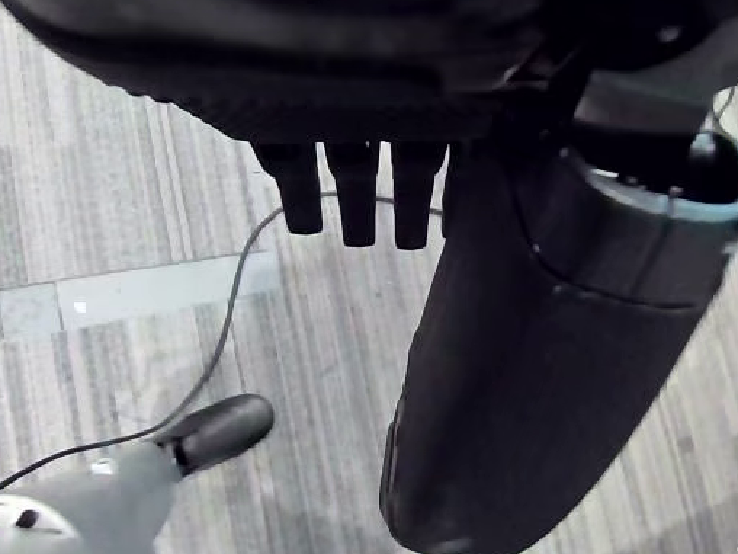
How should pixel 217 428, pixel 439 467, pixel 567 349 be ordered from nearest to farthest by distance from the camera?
pixel 567 349
pixel 439 467
pixel 217 428

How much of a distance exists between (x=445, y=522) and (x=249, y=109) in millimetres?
84

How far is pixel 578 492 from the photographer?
80 mm

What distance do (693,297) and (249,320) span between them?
1.954ft

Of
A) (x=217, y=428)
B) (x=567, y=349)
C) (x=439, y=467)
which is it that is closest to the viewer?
(x=567, y=349)

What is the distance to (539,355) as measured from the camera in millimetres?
62

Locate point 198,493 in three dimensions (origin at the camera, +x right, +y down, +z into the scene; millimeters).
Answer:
(-209, 269, 578)

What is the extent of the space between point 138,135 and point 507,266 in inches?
25.97

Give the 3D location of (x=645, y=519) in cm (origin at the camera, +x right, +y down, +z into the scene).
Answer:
(47.3, 41.6, 70.5)

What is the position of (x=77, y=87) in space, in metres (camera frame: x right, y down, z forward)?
(-0.365, -0.239, 0.605)

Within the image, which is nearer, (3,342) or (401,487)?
(401,487)

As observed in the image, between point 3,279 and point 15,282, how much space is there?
0.01m

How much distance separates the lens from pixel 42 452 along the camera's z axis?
55.4 centimetres

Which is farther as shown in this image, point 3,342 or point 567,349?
point 3,342

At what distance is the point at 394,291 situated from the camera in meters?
0.66

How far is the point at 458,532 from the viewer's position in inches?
3.47

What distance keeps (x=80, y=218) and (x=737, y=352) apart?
3.655 ft

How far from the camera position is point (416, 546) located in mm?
102

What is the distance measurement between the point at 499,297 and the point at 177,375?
0.60m

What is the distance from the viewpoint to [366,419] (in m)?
0.63

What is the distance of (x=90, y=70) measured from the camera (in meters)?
0.06

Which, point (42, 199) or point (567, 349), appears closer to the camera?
point (567, 349)

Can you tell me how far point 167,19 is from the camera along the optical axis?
0.05 meters
